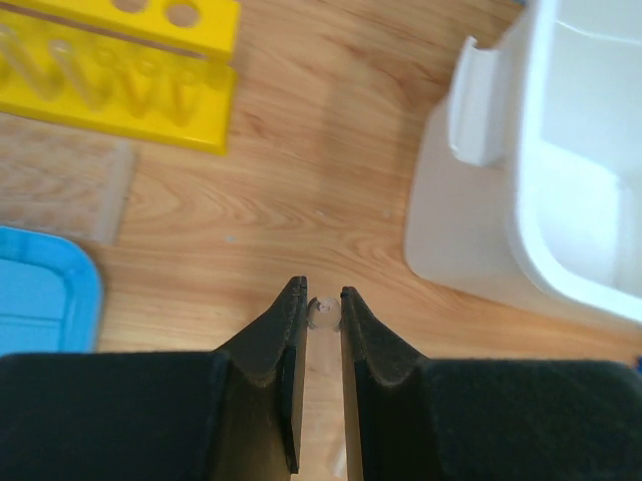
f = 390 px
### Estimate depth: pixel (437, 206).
around 314 mm

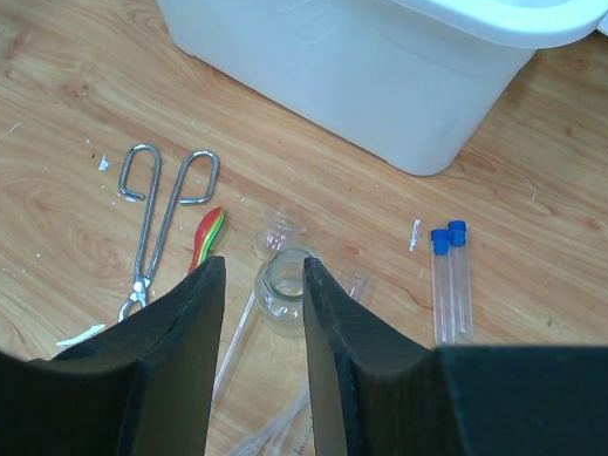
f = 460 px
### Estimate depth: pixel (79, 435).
around 51 mm

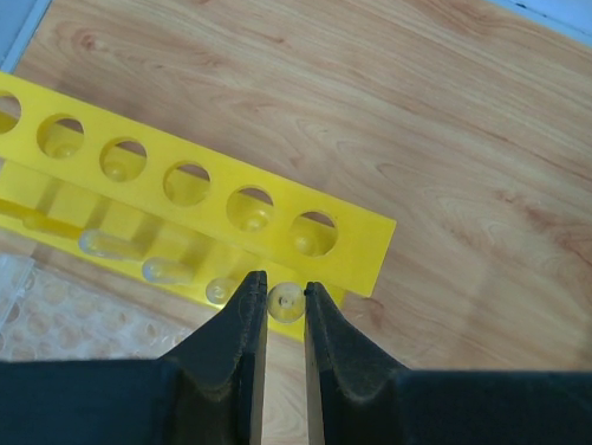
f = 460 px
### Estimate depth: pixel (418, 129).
around 323 mm

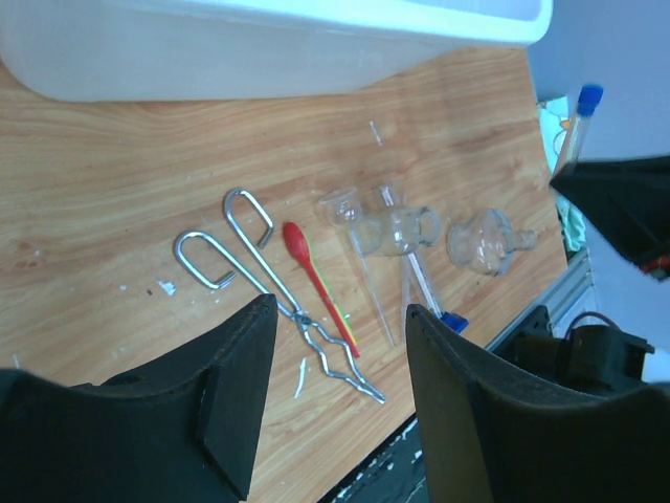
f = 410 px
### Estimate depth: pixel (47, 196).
around 242 mm

